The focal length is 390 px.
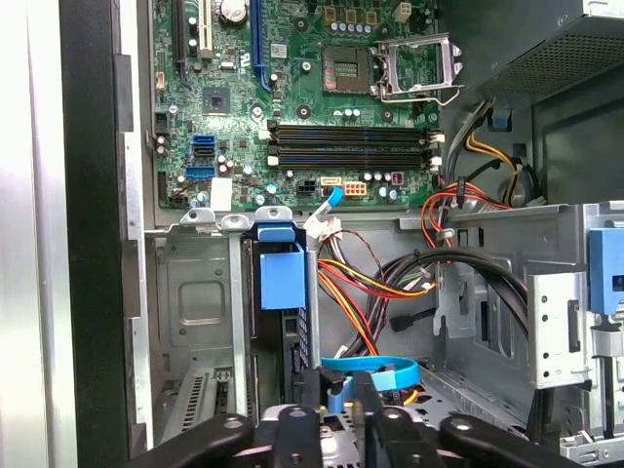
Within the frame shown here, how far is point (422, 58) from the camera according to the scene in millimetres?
344

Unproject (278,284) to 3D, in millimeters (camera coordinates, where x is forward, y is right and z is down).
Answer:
(179, -16, 21)

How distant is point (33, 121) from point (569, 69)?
413 mm

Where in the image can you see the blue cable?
[375,369]

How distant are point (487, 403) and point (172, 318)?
249mm

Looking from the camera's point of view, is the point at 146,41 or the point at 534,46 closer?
the point at 534,46

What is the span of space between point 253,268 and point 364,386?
0.07m

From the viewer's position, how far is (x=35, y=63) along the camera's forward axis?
300mm

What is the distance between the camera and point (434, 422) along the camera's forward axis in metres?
0.25

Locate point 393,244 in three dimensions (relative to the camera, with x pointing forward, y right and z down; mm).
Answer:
(352, 74, 5)

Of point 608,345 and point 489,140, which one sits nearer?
point 608,345

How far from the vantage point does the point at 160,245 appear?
315 millimetres

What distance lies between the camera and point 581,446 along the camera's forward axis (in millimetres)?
201

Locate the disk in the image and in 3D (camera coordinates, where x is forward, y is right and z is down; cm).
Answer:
(281, 278), at (18.0, -1.4, 1.8)

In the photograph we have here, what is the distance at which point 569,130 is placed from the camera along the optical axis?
336mm

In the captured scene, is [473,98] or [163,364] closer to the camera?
[163,364]

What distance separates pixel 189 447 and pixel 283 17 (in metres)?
0.33

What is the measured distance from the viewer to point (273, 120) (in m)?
0.30

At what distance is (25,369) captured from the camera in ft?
0.98
